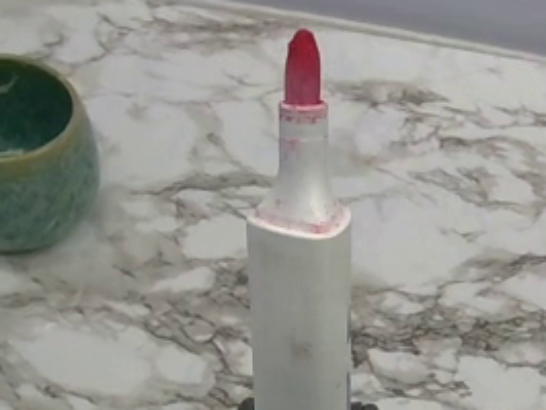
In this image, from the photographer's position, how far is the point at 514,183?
0.623 meters

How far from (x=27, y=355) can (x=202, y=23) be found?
342 mm

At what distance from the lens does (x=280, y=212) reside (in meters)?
0.093

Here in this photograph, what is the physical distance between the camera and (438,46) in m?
0.729

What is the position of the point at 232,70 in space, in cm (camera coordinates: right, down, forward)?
(-3.0, -10.5, 67.1)

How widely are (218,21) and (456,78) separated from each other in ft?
0.680

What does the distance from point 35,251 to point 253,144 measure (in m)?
0.178

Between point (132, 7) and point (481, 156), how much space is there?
31.4cm

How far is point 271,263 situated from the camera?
3.66 inches

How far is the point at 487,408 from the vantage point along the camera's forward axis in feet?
1.585

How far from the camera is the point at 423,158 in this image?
628mm

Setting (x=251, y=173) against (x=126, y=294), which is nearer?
(x=126, y=294)

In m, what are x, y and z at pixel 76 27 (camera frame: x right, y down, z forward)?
(-0.154, -0.138, 0.681)

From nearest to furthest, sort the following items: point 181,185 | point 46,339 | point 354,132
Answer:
1. point 46,339
2. point 181,185
3. point 354,132

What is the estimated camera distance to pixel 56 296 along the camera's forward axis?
0.506m

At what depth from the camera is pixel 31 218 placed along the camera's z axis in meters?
0.488

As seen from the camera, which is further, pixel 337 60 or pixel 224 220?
pixel 337 60

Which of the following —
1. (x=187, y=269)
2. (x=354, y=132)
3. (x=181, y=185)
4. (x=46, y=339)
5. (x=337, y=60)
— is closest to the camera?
(x=46, y=339)

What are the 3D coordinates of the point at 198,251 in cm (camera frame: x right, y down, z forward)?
(-4.9, 3.2, 54.2)

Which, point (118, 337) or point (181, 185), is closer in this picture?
point (118, 337)

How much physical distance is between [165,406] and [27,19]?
364mm

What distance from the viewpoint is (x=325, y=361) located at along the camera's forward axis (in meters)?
0.096

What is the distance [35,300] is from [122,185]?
10.9 cm
